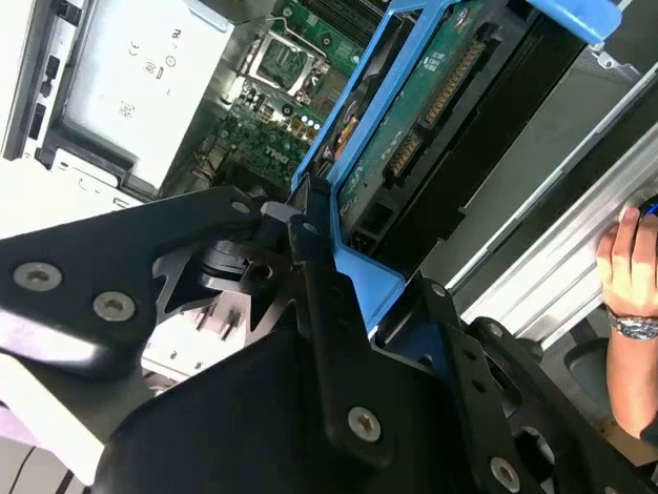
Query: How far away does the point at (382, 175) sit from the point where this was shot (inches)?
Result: 4.9
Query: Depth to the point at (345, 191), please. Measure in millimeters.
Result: 150
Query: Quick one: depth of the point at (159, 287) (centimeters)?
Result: 9.3
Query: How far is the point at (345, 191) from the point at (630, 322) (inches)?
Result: 22.0
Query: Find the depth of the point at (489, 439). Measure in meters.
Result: 0.073
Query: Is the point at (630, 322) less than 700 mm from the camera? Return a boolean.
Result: true
